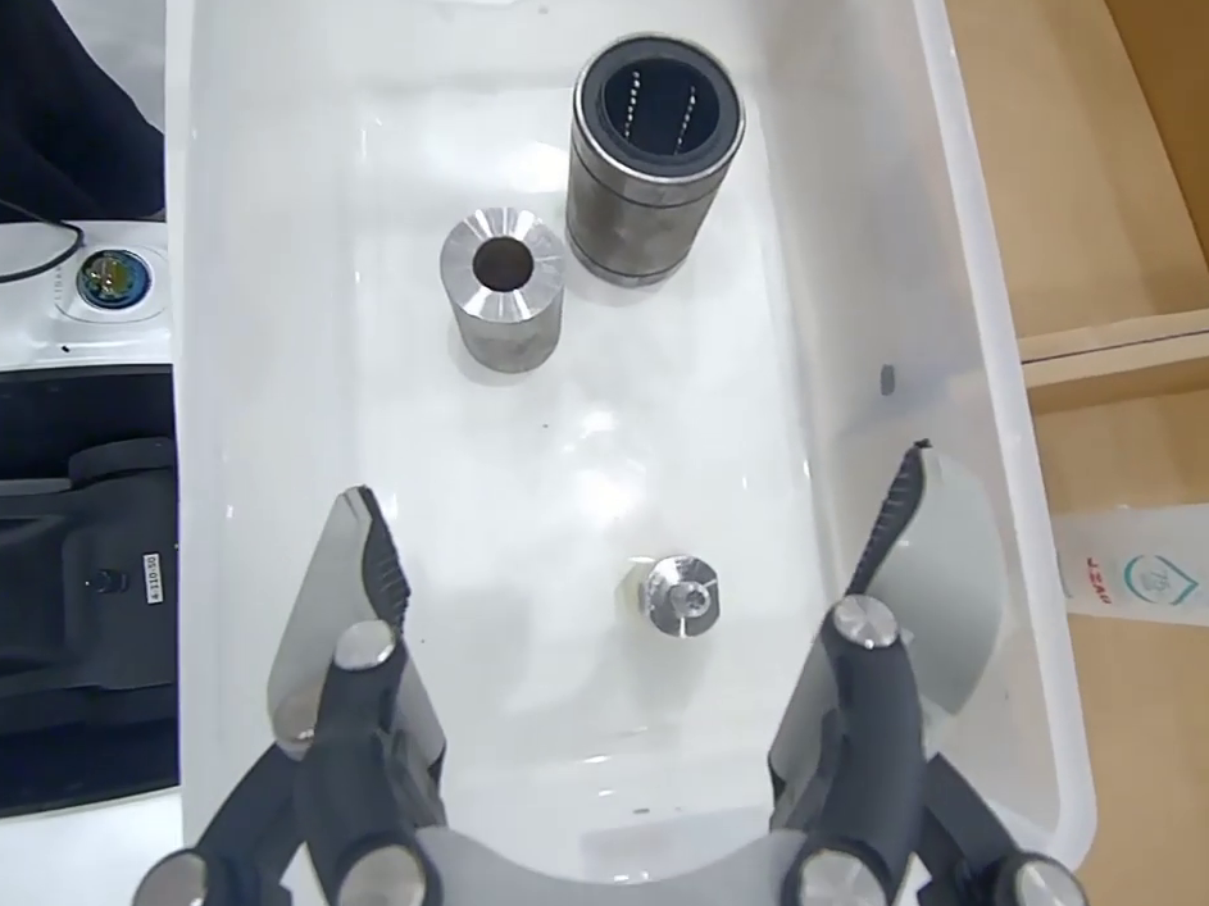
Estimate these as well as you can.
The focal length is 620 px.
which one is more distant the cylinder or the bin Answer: The cylinder.
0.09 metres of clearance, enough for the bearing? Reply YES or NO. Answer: YES.
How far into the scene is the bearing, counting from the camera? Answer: 0.176 metres.
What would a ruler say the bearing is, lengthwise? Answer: 0.081 metres.
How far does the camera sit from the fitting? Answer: 0.195 metres.
